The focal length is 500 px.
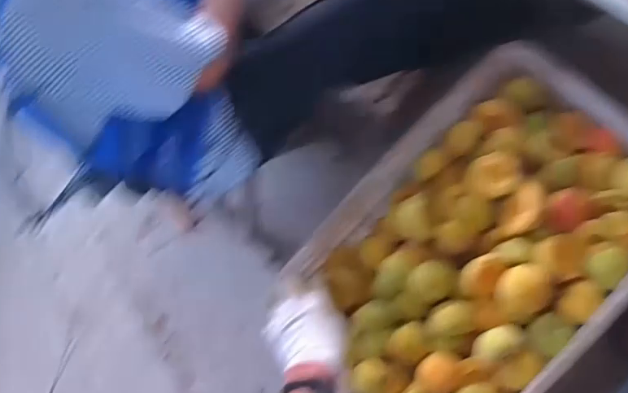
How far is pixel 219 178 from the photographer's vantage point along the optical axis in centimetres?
78.6

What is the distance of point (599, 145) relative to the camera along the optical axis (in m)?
0.57

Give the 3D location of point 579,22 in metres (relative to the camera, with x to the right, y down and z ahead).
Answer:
(0.499, -0.367, 0.858)

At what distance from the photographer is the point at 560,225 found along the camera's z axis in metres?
0.54

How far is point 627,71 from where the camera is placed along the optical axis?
79.3cm

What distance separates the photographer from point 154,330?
1126 mm

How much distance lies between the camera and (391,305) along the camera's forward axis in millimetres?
634

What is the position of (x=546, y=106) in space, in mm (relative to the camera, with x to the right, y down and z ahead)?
(296, -124, 597)

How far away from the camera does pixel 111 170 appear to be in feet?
2.62

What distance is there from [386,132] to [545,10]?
0.41m

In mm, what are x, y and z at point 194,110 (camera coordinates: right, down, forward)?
(-187, -128, 736)

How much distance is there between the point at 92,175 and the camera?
2.595ft

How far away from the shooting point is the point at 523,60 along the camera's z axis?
2.071 ft
